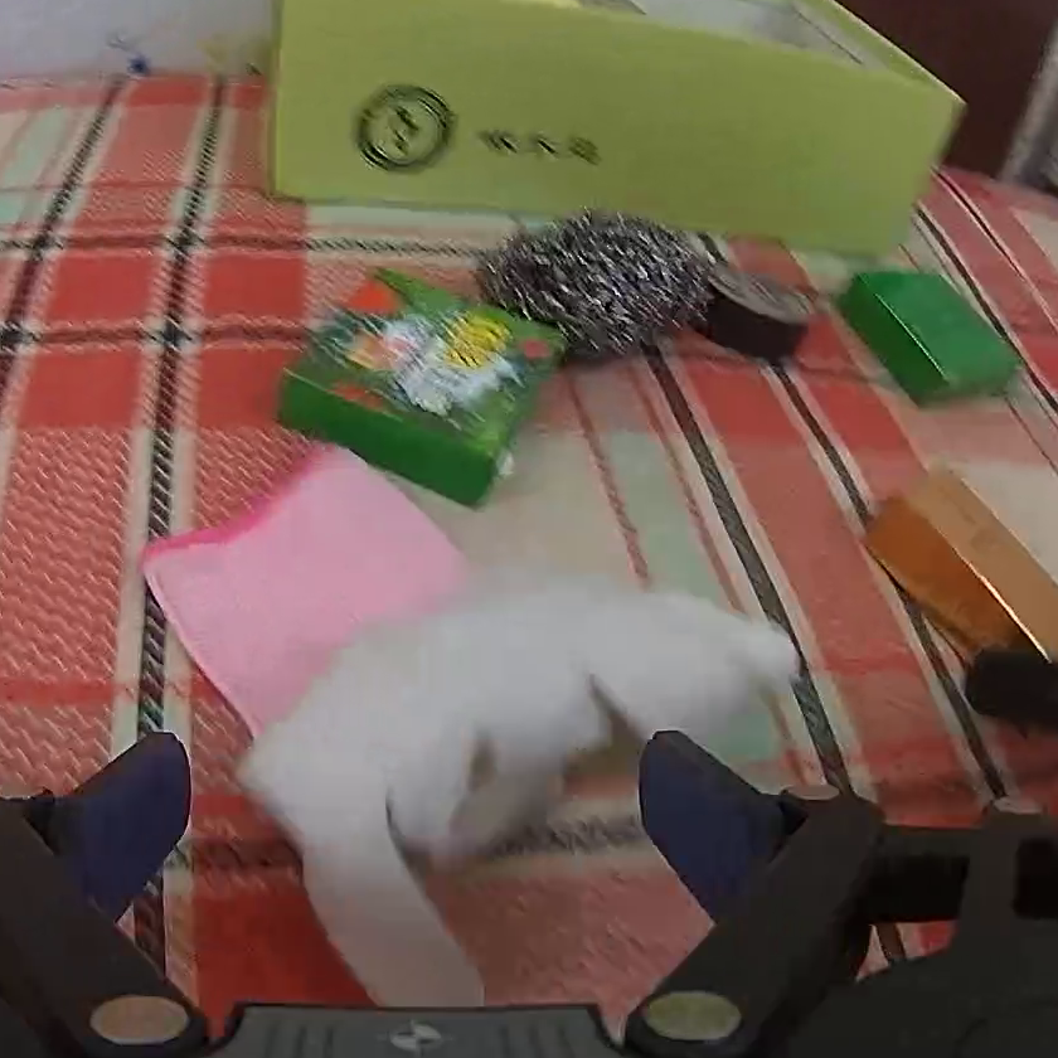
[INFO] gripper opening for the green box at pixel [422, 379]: 6.2 centimetres.
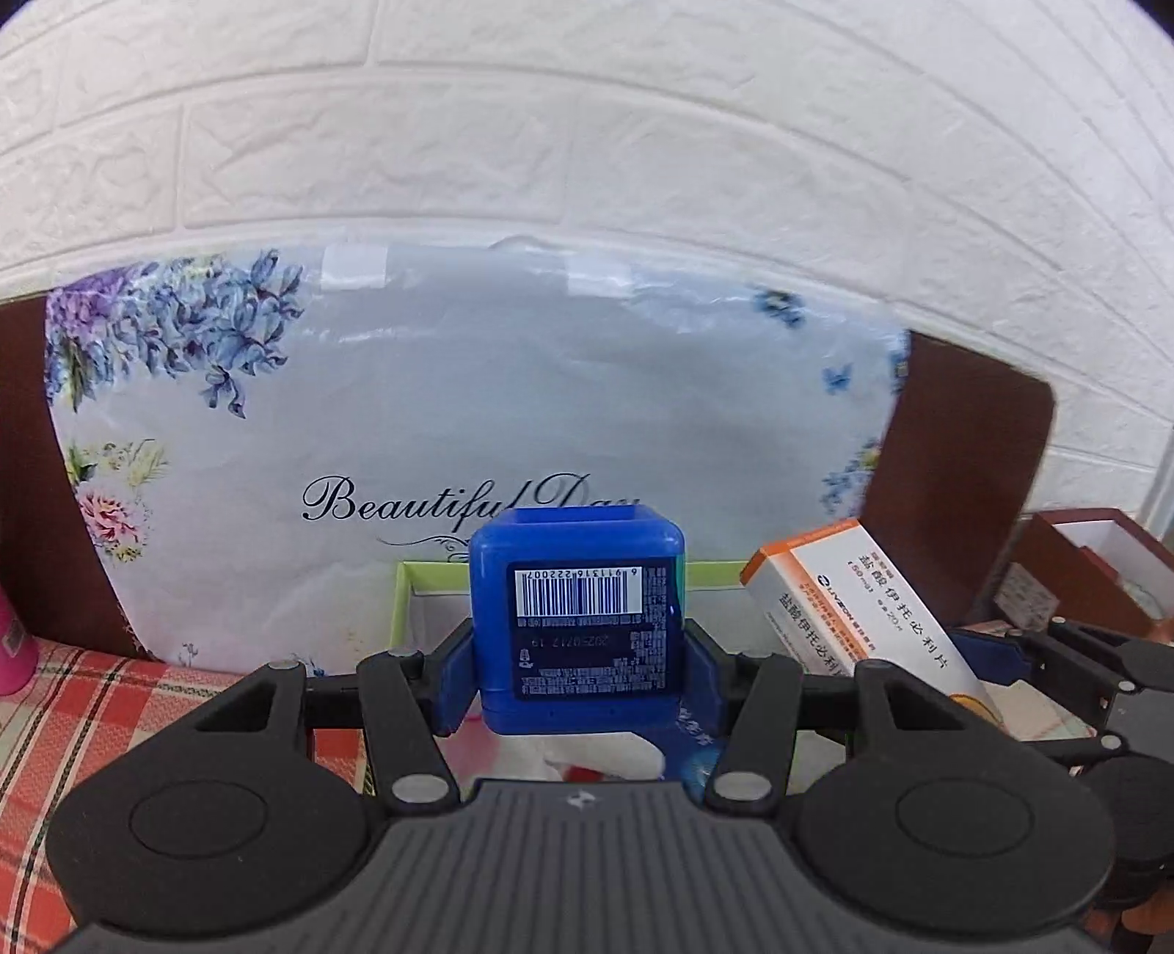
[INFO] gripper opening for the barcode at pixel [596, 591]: 1.1 centimetres.
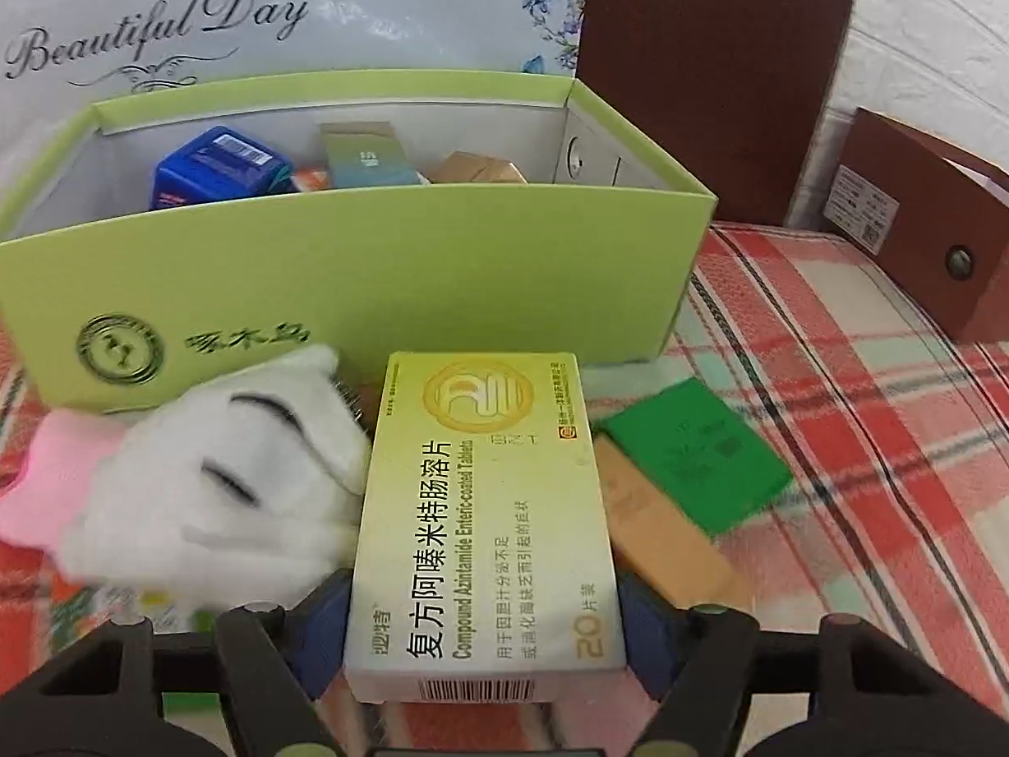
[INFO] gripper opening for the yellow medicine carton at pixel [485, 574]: 6.0 centimetres.
